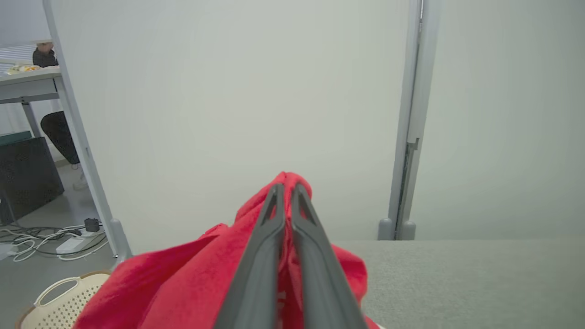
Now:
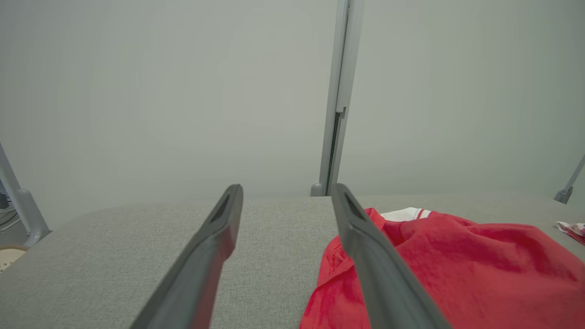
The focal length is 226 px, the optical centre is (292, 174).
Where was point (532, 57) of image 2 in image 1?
out of view
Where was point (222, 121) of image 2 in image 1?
[289, 156]
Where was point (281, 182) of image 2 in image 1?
[346, 216]
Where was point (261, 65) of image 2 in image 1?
[327, 101]
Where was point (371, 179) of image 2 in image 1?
[449, 215]
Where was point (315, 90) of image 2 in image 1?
[383, 121]
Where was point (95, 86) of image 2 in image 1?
[179, 129]
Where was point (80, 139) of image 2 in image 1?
[164, 175]
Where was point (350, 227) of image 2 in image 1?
on the gripper
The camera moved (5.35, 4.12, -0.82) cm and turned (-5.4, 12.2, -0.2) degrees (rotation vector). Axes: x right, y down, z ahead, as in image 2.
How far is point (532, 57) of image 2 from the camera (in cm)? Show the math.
In image 1: out of view, so can't triangulate
Depth ≈ 66.3 cm
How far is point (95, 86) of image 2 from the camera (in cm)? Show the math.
In image 1: (179, 129)
Lens distortion: too large to triangulate
Depth ≈ 58.3 cm
